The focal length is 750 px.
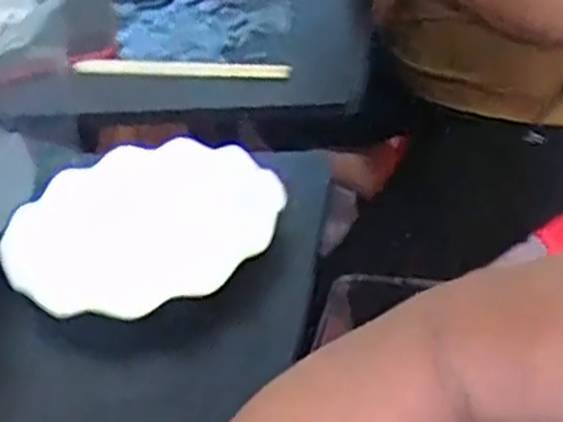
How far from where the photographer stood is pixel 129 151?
23.47 inches

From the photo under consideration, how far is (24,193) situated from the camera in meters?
0.571

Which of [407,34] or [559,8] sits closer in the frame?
[559,8]

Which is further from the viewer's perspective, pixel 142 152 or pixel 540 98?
pixel 540 98

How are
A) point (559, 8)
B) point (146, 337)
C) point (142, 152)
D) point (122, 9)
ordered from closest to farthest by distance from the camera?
point (146, 337)
point (142, 152)
point (559, 8)
point (122, 9)

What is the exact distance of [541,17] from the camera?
2.849 ft

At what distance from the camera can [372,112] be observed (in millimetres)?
1042

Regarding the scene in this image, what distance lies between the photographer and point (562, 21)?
86.4cm

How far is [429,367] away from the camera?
0.332 m

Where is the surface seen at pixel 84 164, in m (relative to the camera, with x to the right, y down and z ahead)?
(-0.156, -0.037, 0.600)

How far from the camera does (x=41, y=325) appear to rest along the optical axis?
18.53 inches

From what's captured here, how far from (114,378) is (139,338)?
34 millimetres

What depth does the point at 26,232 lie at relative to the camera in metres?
0.556

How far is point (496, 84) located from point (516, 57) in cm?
6.3

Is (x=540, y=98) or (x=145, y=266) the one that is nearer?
(x=145, y=266)

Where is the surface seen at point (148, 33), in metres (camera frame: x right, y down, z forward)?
(-0.150, -0.202, 0.857)

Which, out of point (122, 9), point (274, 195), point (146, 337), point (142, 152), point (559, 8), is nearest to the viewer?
point (146, 337)

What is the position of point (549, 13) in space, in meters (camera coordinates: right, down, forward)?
(0.304, -0.225, 0.854)

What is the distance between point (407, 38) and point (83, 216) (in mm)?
571

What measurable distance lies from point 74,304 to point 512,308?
0.308 metres

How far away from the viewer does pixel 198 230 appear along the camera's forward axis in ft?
1.777

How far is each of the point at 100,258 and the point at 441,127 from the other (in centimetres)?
60.9
